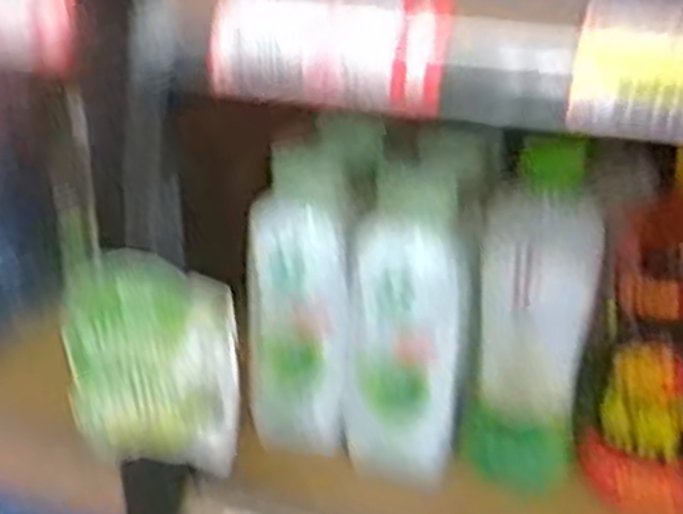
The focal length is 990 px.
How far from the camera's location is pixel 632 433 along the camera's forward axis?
503 millimetres

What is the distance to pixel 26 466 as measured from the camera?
24.36 inches

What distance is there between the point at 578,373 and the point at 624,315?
0.130 feet

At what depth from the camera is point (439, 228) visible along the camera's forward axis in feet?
1.631

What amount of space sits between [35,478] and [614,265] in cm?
37.9

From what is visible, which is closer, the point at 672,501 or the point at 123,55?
the point at 123,55

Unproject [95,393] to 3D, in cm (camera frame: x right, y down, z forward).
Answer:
(-11.8, 6.5, 47.0)

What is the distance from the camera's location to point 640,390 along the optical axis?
49.4cm

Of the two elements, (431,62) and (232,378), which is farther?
(232,378)

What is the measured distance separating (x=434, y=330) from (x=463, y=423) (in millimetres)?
60

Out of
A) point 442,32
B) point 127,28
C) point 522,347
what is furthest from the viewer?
point 522,347

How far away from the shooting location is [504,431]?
52.2cm

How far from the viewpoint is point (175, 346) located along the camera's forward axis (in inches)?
17.31

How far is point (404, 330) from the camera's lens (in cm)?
50.1

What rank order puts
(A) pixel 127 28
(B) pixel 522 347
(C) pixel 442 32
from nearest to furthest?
(C) pixel 442 32 → (A) pixel 127 28 → (B) pixel 522 347

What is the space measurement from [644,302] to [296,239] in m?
0.174

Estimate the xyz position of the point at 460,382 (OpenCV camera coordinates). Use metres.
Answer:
(0.063, 0.066, 0.523)

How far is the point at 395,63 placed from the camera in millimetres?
373

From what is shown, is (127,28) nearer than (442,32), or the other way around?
(442,32)

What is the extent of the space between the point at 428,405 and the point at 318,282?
8.6cm

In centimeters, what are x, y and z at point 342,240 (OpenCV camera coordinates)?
(0.0, -0.8, 51.1)

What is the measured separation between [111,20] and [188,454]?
0.663ft

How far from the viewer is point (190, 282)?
0.424 metres
